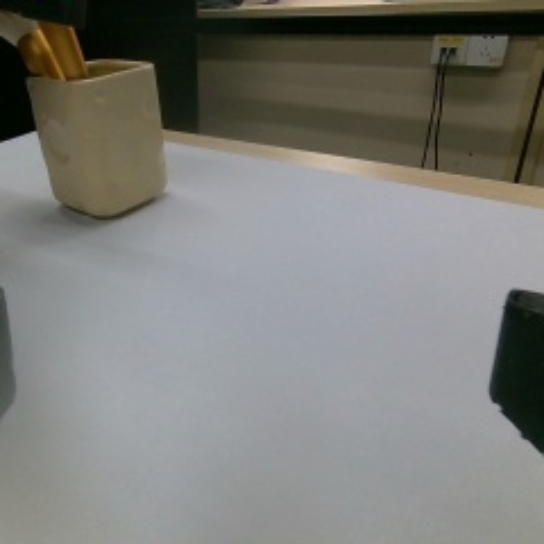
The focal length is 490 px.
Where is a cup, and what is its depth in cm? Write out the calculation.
Position in the image: (100, 137)
Endpoints: (42, 150), (162, 126)
Span in the image = sqrt((162 - 42)^2 + (150 - 126)^2) = 122 px
True span: about 9.7 cm
Distance = focal length * true span / span in the image = 490 * 9.7 / 122 = 39.0 cm
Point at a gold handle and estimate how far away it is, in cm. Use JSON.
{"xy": [55, 46], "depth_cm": 36.9}
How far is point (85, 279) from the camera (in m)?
0.320
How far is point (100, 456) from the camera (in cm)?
19.8
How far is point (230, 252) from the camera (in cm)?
33.5
